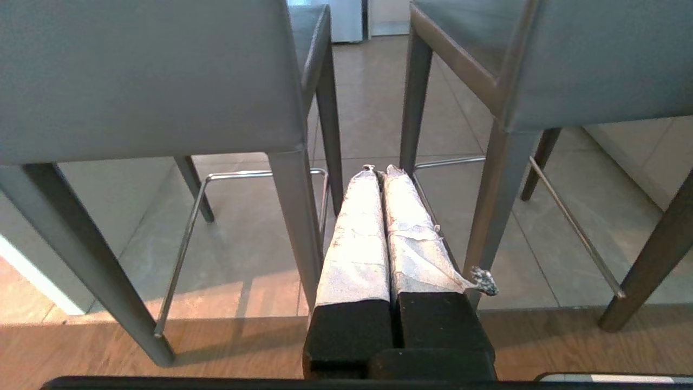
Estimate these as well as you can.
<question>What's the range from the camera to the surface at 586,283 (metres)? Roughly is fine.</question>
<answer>About 0.84 metres.</answer>
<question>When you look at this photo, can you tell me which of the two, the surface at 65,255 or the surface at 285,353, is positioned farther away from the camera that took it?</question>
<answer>The surface at 285,353.</answer>
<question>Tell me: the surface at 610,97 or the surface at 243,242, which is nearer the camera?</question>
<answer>The surface at 610,97.</answer>
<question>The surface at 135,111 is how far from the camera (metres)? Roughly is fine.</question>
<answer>About 0.34 metres.</answer>
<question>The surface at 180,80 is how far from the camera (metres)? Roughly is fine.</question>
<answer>About 0.32 metres.</answer>
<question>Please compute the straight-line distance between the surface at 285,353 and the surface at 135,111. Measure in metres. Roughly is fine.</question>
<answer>About 0.60 metres.</answer>
